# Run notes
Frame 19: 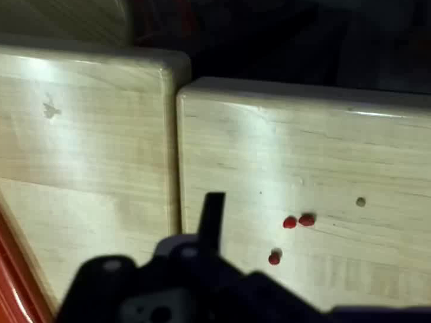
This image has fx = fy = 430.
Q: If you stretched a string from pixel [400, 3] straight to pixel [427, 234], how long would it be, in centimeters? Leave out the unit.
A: 82.0
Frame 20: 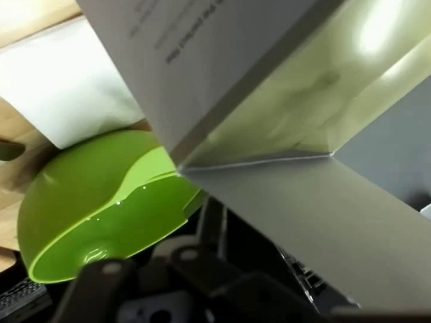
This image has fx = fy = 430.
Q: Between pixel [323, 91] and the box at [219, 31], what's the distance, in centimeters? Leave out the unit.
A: 5.0
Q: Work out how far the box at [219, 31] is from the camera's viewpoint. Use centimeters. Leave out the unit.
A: 14.2
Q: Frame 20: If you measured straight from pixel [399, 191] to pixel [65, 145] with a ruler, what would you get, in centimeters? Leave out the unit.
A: 167.7
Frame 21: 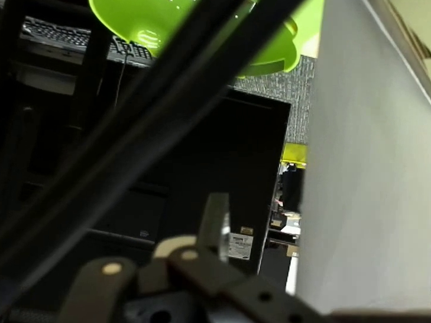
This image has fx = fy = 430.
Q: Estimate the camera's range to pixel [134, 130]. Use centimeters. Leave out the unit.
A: 11.1
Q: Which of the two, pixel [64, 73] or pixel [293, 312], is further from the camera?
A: pixel [64, 73]
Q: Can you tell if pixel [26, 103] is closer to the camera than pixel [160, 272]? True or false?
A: false
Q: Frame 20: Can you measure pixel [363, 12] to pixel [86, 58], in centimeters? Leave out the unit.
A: 24.3
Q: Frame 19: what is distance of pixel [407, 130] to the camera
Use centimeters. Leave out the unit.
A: 22.9
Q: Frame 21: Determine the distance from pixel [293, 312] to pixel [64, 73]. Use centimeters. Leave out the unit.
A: 150.1
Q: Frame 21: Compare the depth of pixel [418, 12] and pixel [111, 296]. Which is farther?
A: pixel [418, 12]
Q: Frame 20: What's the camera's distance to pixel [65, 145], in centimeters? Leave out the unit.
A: 39.0
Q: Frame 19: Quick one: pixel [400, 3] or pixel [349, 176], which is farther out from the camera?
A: pixel [400, 3]
